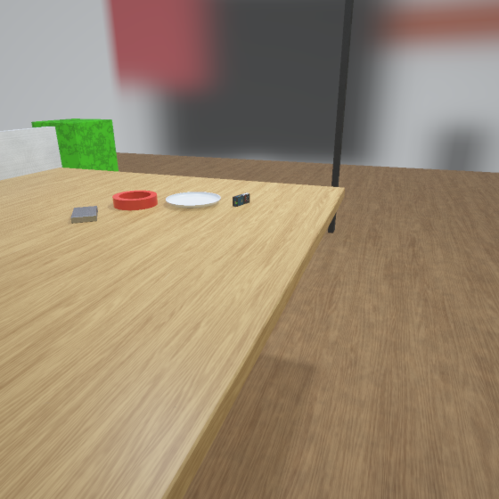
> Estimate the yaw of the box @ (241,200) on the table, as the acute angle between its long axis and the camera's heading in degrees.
39 degrees
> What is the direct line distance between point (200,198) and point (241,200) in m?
0.122 metres
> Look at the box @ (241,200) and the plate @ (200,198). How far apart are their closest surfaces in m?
0.035 metres
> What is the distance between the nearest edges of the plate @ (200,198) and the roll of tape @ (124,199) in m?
0.021 metres
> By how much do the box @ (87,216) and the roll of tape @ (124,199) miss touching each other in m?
0.041 metres
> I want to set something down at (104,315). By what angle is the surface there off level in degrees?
0 degrees
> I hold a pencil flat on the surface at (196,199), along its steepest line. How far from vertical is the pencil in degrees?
88 degrees
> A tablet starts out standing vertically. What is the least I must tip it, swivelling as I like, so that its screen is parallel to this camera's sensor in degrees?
22 degrees
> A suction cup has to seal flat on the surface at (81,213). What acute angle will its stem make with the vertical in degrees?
2 degrees
